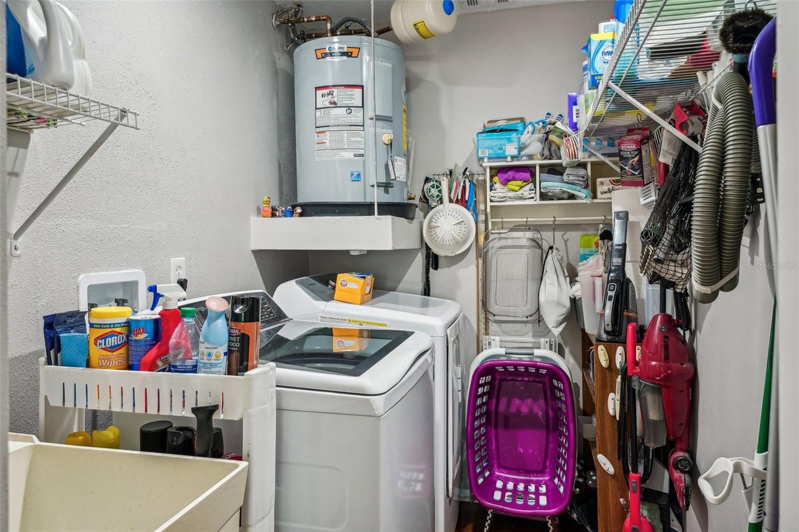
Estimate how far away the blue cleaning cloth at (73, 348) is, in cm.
99.5
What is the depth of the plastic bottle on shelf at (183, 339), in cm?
98.2
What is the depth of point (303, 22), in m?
2.490
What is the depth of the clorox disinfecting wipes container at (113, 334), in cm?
98.5
